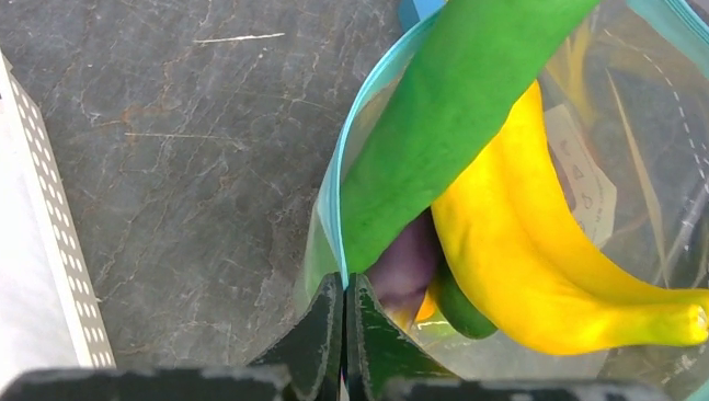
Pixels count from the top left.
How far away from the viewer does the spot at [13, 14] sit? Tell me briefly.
About 0.338 m.
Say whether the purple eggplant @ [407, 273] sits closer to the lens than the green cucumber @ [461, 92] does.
No.
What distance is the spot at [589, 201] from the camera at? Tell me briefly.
Roughly 0.239 m.
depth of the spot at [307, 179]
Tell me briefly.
Roughly 0.357 m from the viewpoint.
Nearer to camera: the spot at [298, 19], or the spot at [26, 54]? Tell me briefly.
Should be the spot at [26, 54].
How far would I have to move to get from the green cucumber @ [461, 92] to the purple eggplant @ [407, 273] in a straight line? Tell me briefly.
0.105 m
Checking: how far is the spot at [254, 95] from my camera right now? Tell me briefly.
Approximately 0.364 m.
